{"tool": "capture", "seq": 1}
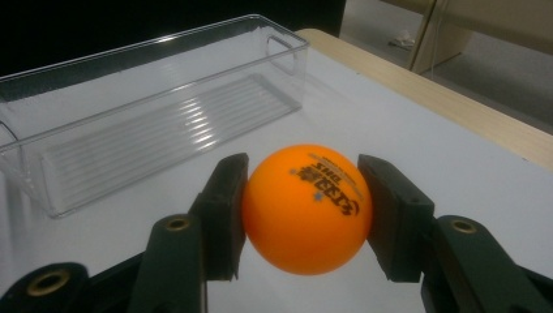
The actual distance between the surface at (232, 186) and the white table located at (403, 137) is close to 0.25 metres.
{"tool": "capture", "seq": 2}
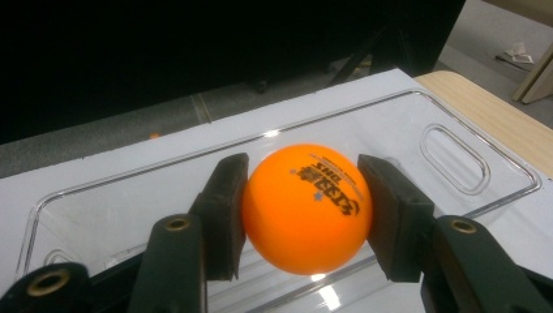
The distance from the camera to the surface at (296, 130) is 0.19 metres.
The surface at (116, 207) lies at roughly 0.17 metres from the camera.
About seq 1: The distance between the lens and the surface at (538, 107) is 1.48 metres.
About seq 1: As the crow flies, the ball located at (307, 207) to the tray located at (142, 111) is 0.18 metres.
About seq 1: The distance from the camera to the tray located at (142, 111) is 0.21 metres.
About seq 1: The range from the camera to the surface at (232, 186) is 0.08 metres.
